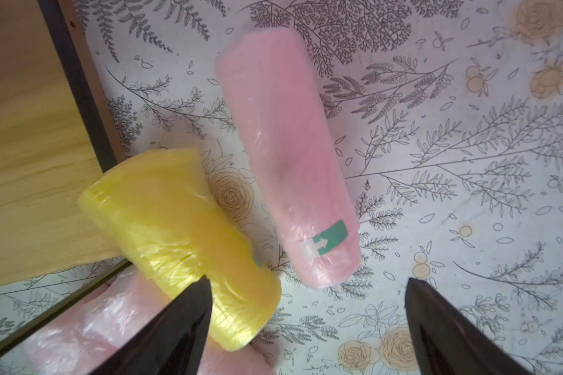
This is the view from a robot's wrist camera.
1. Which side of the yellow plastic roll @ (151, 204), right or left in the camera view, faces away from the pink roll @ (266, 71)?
left
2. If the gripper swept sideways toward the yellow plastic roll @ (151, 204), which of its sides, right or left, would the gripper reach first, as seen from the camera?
right
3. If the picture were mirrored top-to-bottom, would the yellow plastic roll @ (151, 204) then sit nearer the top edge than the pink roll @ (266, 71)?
yes
